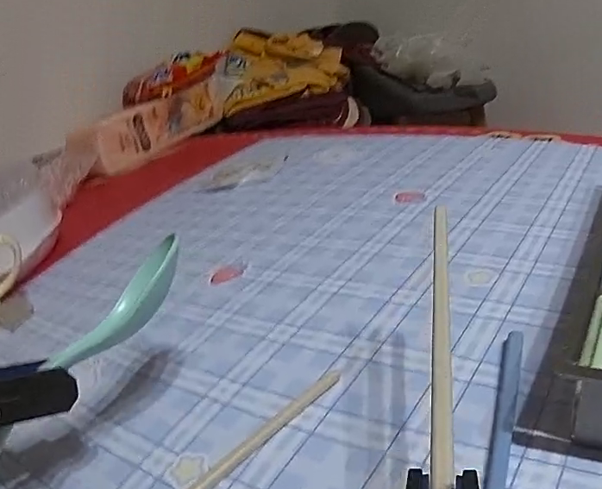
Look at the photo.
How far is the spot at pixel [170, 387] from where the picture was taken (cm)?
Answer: I'd say 27.0 cm.
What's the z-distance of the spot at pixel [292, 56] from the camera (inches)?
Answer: Looks like 43.0 in.
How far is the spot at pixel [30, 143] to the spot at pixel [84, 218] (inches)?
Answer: About 11.9 in.
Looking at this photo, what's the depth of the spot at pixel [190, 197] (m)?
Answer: Roughly 0.576 m.
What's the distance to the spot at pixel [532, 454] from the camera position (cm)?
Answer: About 17.2 cm from the camera.
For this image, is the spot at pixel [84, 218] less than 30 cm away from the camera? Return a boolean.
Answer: False
